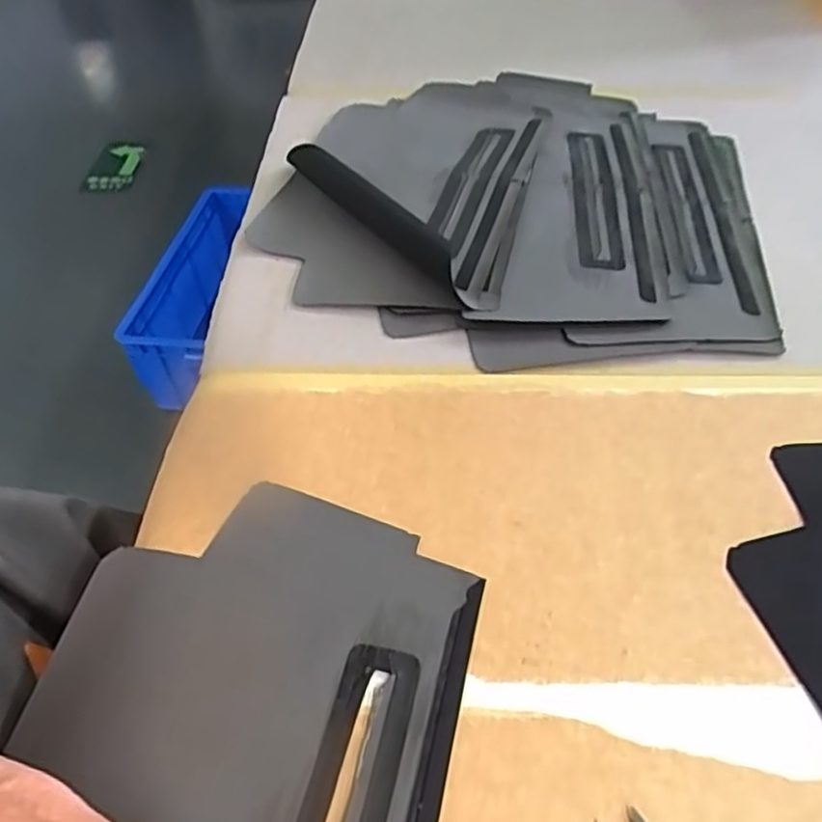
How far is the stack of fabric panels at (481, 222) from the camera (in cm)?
47.4
